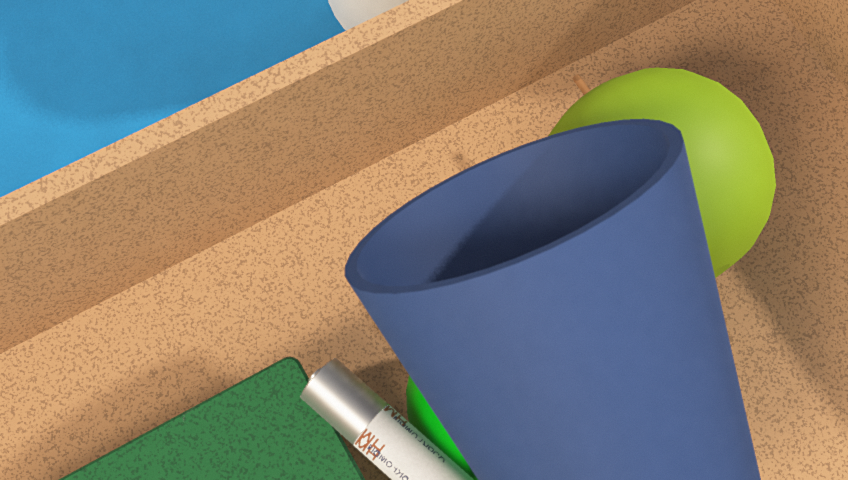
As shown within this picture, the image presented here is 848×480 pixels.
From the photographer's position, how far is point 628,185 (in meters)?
0.290

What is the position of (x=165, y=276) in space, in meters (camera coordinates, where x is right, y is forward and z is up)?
(-0.082, 0.387, -0.012)

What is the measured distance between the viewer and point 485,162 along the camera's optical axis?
0.994 feet

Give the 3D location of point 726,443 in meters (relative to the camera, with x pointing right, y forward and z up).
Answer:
(0.065, 0.263, -0.044)

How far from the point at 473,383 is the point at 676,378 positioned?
0.042m

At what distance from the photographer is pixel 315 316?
1.252 feet

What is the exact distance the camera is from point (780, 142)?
0.404m

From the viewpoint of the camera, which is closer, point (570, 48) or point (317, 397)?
point (317, 397)

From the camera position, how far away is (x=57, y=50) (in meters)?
0.423

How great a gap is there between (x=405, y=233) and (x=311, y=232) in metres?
0.103

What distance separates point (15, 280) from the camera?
344 mm

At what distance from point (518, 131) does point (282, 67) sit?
0.334 feet

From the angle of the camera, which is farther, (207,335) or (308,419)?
(207,335)

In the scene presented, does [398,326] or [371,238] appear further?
[371,238]

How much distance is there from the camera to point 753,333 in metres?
0.379

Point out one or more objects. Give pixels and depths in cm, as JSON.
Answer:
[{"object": "battery", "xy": [376, 427], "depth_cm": 31.7}]

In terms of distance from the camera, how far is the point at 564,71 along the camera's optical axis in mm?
415

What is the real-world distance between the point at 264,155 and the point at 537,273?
0.484 ft
